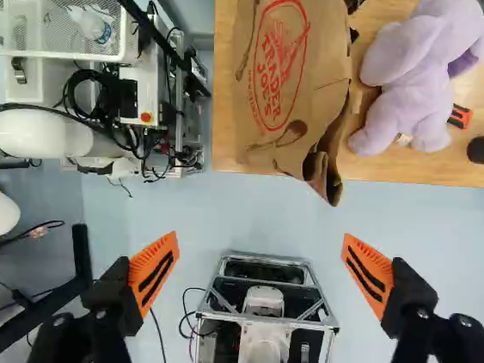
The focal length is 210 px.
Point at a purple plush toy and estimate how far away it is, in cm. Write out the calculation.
Position in the image: (411, 65)
Edge pixels: (365, 54), (451, 89)
Span in pixels = √((451 - 365)² + (89 - 54)²) = 93 px
Actual span ≈ 17.5 cm
Depth = focal length × actual span / span in pixels = 210 × 17.5 / 93 = 39.5 cm
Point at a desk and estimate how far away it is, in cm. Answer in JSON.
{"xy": [225, 65], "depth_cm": 49.2}
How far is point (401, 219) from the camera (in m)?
1.276
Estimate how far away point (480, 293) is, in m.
1.355
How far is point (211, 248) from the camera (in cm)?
132.5
